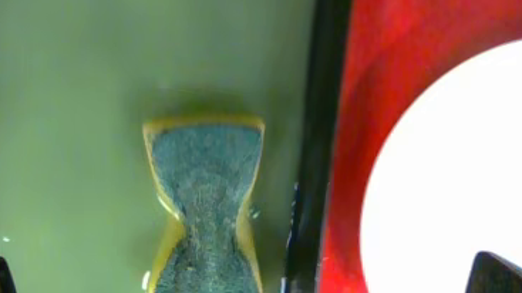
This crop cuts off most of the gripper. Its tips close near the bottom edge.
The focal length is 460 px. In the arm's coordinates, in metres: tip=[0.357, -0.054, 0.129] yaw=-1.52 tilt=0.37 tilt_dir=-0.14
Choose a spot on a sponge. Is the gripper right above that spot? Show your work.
Sponge: pixel (205, 215)
Where the gripper would land: (223, 166)
Gap right in the picture ≈ -0.008 m
Gap up in the picture ≈ -0.023 m
Picture right, in the arm's axes = (cos(yaw), sin(yaw)) = (cos(-1.52), sin(-1.52)) = (0.051, -0.999)
Picture up, in the arm's axes = (-sin(yaw), cos(yaw)) = (0.999, 0.051)
Move = gap right * picture right + gap up * picture up = -0.008 * (0.051, -0.999) + (-0.023) * (0.999, 0.051) = (-0.023, 0.007) m
Goal = tip + move = (0.357, -0.054) + (-0.023, 0.007) = (0.334, -0.047) m
Distance to move = sqrt((-0.023)^2 + 0.007^2) = 0.024 m
Lined up (within 0.02 m)? 0.024 >= 0.02, so no
